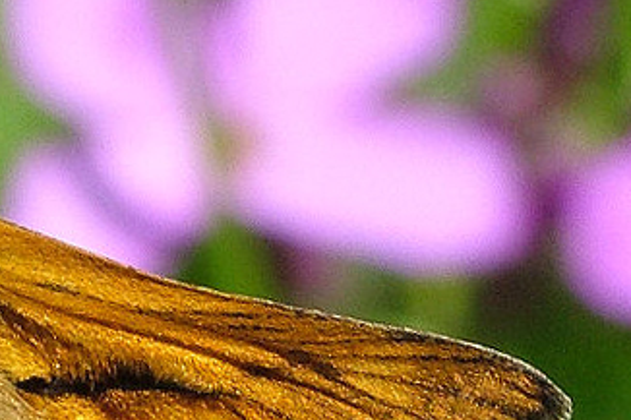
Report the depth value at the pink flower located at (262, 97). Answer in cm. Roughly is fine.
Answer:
Along the camera's viewing axis, the pink flower located at (262, 97) is 11 cm out.
